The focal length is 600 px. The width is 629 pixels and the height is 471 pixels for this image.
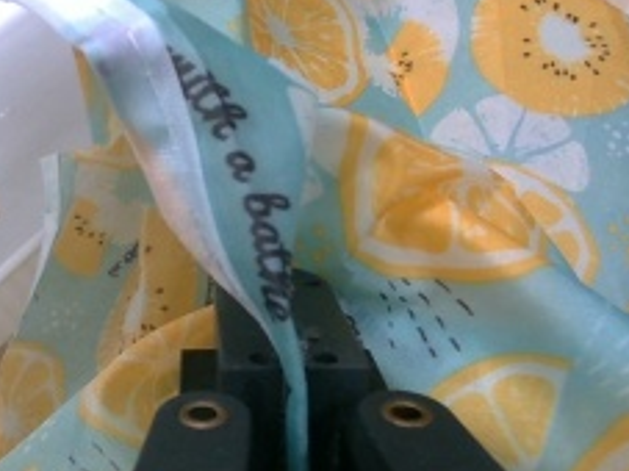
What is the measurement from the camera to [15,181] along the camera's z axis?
0.267 m

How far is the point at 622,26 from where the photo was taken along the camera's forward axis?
0.230 m

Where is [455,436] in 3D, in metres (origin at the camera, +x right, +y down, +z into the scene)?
(0.016, 0.023, 0.069)

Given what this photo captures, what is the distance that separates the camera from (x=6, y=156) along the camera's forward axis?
0.898 ft

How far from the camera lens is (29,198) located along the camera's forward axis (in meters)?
0.263

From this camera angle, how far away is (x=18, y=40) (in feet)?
1.030

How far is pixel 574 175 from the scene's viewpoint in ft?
0.714

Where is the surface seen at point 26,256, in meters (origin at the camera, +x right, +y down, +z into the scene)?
(-0.103, 0.007, 0.202)

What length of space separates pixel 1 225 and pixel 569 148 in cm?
23.1

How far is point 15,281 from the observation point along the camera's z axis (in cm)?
20.7

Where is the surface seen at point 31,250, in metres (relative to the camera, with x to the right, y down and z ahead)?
(-0.101, 0.005, 0.203)

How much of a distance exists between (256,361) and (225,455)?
0.062 ft

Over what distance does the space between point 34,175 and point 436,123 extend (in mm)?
179

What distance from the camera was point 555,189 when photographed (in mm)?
215

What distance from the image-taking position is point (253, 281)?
3.18 inches

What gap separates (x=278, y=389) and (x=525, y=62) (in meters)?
0.184
